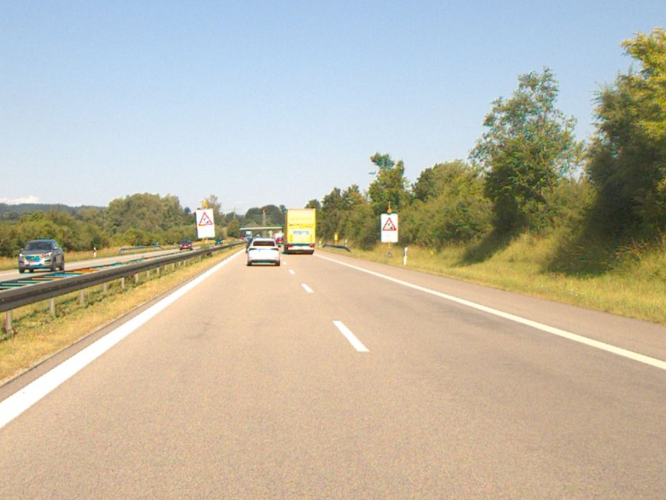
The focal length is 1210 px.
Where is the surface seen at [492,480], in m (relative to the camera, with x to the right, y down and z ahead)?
(1.02, 1.40, 7.77)

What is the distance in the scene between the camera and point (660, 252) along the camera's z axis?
119 ft

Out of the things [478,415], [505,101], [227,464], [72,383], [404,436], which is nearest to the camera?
[227,464]

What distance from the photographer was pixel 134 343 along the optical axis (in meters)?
16.9

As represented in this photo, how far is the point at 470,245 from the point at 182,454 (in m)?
59.5

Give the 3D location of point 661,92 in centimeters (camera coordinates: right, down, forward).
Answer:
(944, -433, 3501)

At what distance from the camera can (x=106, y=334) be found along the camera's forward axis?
1835 centimetres

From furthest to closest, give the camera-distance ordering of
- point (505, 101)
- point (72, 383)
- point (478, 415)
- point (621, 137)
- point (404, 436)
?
point (505, 101) → point (621, 137) → point (72, 383) → point (478, 415) → point (404, 436)

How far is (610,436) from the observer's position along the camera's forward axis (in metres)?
9.57

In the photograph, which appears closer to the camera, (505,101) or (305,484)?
(305,484)

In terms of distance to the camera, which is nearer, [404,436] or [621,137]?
[404,436]

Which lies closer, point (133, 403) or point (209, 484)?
point (209, 484)

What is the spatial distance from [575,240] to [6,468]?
4092 centimetres

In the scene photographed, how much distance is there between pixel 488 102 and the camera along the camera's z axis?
58.2 metres

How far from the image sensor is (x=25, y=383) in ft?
40.5

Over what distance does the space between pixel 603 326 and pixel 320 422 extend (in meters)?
12.1

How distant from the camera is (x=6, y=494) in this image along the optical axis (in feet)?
23.3

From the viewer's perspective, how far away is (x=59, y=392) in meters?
11.7

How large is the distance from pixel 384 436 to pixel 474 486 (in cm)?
182

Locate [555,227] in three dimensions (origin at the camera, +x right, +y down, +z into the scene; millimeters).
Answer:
(9721, -924, 53144)

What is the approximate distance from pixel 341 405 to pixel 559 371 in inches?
156

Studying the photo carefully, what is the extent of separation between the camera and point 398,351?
53.5ft

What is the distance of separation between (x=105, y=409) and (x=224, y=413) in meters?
1.09
